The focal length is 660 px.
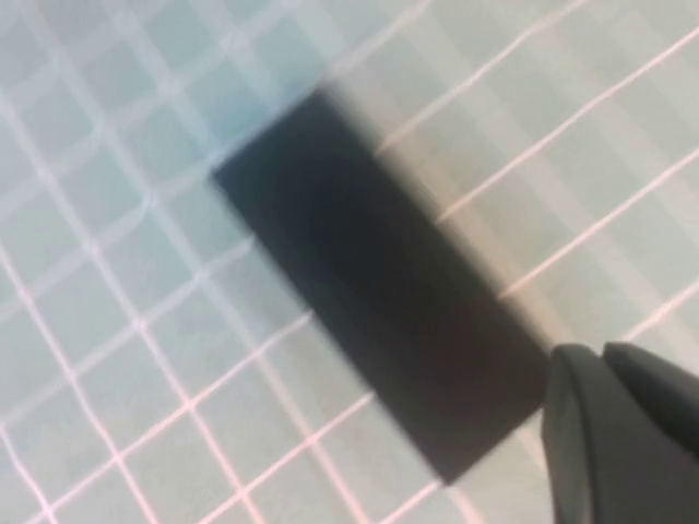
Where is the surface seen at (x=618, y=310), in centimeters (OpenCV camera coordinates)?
(13.0, 1.7, 32.0)

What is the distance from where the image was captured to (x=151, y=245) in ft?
1.17

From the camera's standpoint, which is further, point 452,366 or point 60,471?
point 60,471

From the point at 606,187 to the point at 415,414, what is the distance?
15.9 centimetres

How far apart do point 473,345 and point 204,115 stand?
205mm

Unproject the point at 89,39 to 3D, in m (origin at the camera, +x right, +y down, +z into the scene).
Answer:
(-0.153, -0.140, 0.395)

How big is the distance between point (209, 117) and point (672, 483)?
343 mm

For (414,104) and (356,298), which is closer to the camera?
(356,298)

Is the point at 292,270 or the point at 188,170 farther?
the point at 188,170

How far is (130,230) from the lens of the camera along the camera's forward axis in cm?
36.1

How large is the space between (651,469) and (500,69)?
12.60 inches

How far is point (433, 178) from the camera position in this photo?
34.8cm

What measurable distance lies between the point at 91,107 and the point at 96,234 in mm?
78

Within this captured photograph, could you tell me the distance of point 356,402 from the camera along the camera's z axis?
0.32 m

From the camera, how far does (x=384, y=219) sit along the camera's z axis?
11.36 inches

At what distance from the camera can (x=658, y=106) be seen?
0.34m

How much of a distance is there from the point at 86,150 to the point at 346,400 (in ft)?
0.67

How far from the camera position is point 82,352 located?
34.6cm

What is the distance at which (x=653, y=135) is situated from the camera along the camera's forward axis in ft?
1.11

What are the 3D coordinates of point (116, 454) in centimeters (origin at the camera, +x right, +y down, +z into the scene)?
(-11.4, 8.8, 33.0)

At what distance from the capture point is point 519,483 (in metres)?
0.30
